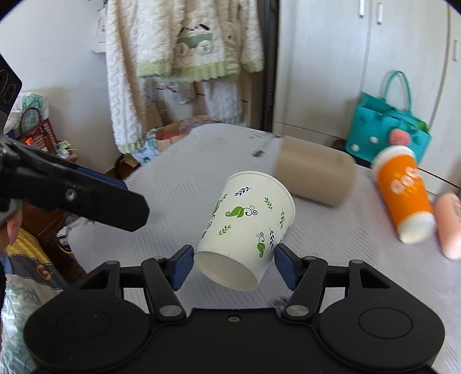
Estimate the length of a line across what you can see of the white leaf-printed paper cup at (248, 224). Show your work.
True size: about 8.8 cm
Opposite edges: (222, 285), (270, 176)
Apparent size = sqrt((270 - 222)^2 + (285 - 176)^2) = 119 px
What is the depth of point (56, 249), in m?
0.77
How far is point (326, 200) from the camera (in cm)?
26.6
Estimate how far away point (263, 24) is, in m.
0.66
